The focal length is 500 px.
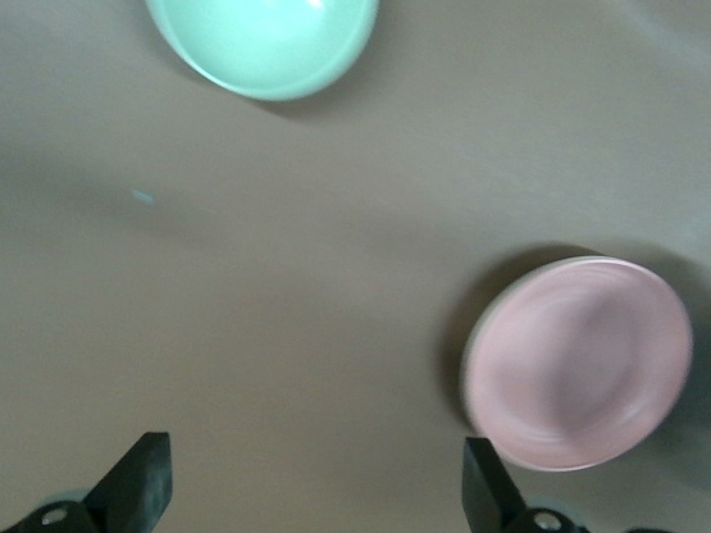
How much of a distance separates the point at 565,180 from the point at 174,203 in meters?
0.312

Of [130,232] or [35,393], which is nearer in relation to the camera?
[130,232]

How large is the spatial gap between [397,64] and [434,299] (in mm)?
188

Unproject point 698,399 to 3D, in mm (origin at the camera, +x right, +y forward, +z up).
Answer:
(334, 481, -129)

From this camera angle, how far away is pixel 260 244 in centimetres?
39.3

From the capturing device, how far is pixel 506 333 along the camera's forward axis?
0.422m

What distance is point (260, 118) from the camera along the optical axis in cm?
36.9

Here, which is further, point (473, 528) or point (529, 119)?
point (529, 119)

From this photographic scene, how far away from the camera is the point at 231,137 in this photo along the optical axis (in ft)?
1.213

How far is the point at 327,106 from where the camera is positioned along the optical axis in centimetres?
37.1

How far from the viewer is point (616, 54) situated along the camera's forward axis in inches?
15.18

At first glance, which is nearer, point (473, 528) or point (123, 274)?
point (473, 528)

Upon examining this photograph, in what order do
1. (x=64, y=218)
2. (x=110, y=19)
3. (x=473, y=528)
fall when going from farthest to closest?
(x=64, y=218), (x=110, y=19), (x=473, y=528)

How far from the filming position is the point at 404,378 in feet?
1.440

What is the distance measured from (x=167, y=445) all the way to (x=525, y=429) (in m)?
0.376

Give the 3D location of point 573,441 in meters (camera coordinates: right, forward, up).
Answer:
(0.199, 0.451, -0.160)

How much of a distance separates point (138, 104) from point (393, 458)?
1.207 feet

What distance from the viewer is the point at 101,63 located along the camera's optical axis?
1.138 feet

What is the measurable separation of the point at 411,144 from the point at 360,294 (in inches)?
5.00

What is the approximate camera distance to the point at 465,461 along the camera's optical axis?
14.6 centimetres

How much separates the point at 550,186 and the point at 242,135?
0.248m

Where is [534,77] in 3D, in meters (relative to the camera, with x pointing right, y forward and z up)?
(0.138, 0.383, 0.145)

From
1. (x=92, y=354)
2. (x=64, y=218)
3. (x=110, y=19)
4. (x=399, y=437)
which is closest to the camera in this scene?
(x=110, y=19)
